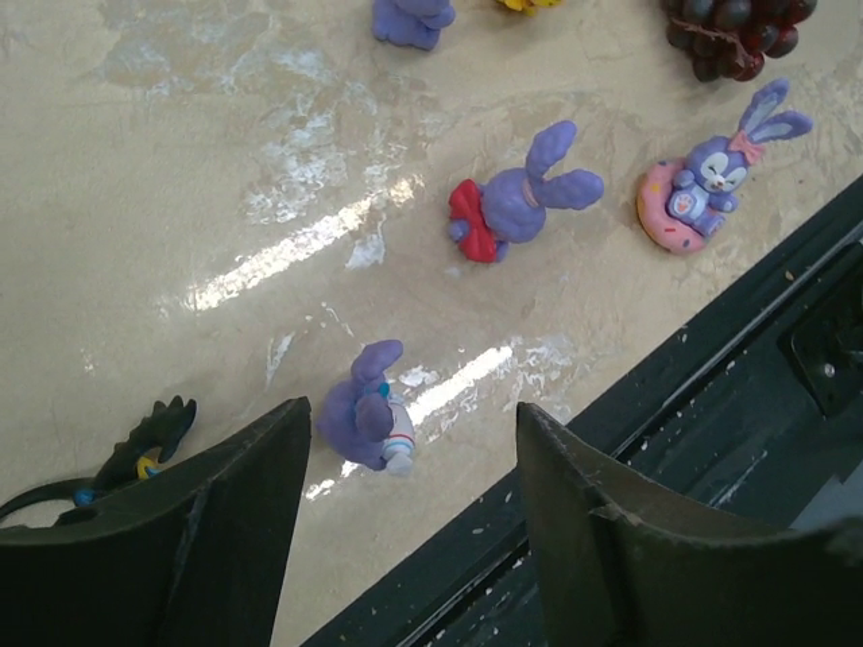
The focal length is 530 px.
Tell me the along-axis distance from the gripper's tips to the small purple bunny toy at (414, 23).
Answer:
Moving straight along its axis, the tool tip reaches the level of the small purple bunny toy at (414, 23) after 21.3 centimeters.
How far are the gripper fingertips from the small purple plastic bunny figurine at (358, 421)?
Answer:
The gap from the gripper tips to the small purple plastic bunny figurine at (358, 421) is around 4.1 centimeters.
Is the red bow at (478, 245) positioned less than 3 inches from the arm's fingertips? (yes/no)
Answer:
No
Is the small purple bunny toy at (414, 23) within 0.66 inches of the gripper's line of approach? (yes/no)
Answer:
No
